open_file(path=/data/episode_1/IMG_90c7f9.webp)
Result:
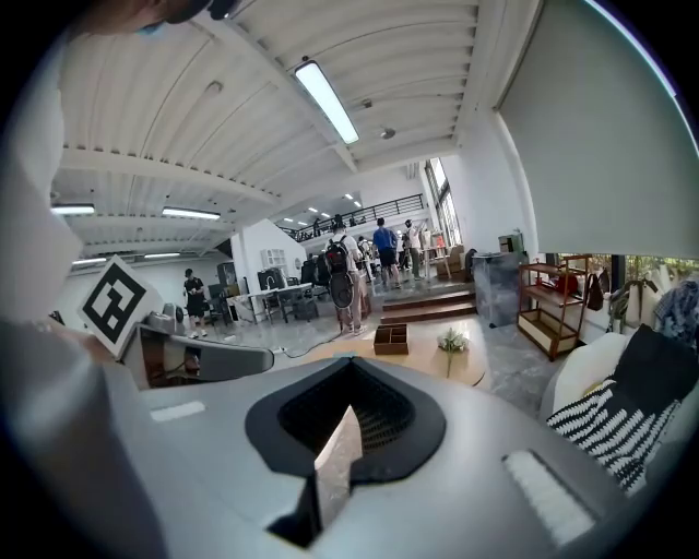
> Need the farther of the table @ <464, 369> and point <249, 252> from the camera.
Point <249, 252>.
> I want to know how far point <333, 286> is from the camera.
2.14 m.
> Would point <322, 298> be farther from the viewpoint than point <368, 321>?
Yes.
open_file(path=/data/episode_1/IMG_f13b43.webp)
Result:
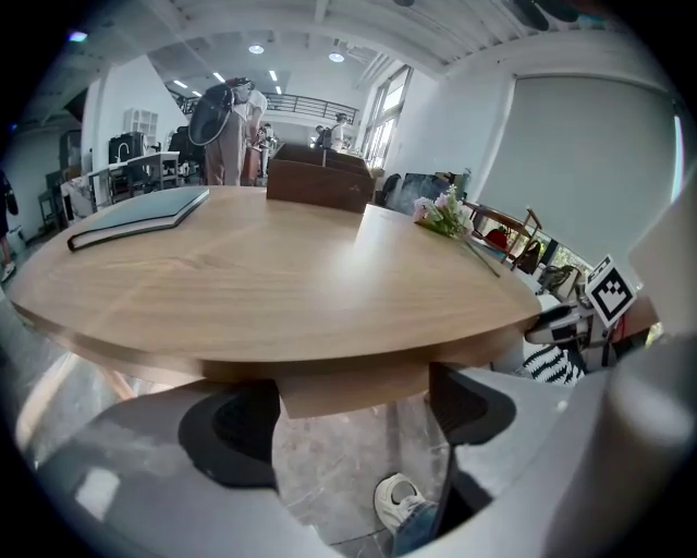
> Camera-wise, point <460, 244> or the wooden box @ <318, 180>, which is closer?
The wooden box @ <318, 180>.
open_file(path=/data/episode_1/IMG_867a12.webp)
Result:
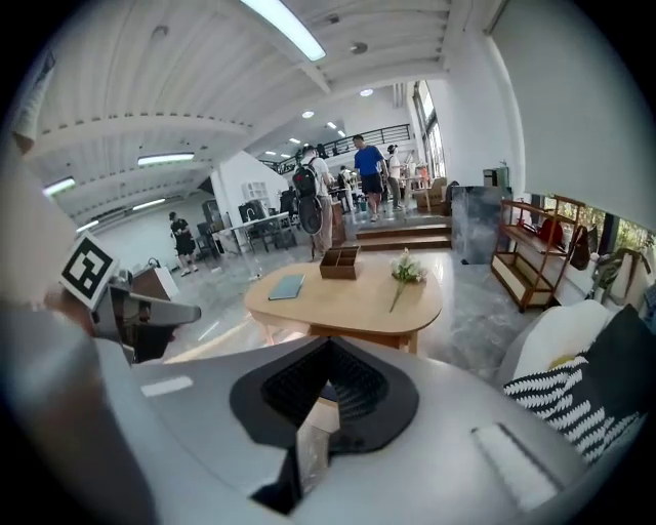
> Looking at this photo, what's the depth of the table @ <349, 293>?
0.64 m.
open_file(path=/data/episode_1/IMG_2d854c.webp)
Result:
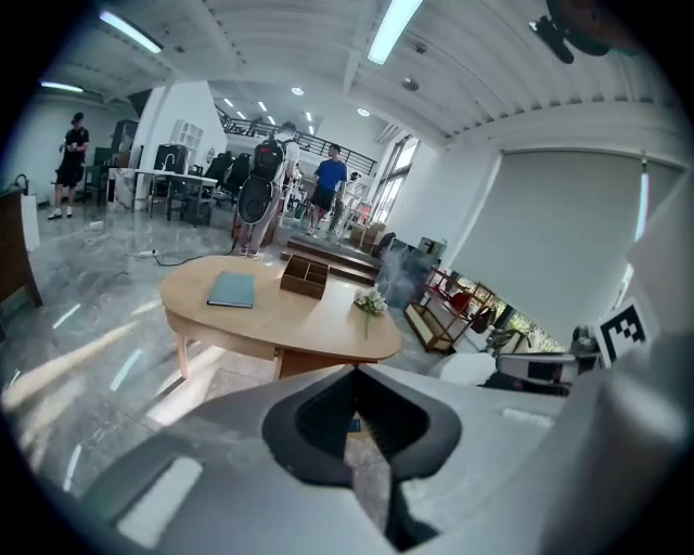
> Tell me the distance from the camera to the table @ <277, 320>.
0.50 m.
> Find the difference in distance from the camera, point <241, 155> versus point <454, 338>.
1.03 m.
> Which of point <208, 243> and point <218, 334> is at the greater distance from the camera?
Point <208, 243>.
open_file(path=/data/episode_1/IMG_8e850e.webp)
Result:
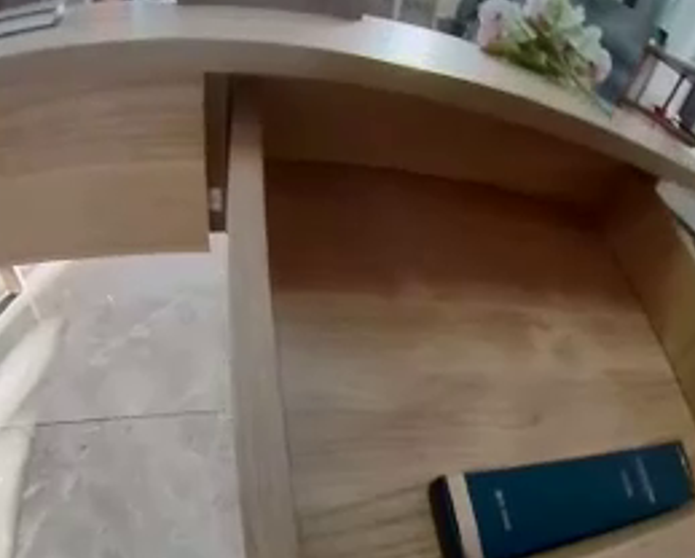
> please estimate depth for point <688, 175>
0.26 m.
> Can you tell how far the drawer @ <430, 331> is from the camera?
0.23 m.
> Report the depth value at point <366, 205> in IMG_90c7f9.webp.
4.99 m.
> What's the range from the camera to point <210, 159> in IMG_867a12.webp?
3.10 m.
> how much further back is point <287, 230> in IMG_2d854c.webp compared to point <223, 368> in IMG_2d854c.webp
2.12 m.
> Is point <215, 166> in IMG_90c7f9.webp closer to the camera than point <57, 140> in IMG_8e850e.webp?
No.
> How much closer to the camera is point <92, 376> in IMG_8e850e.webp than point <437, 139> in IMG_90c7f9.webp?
1.63 m.
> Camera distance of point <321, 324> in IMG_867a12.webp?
0.51 m.
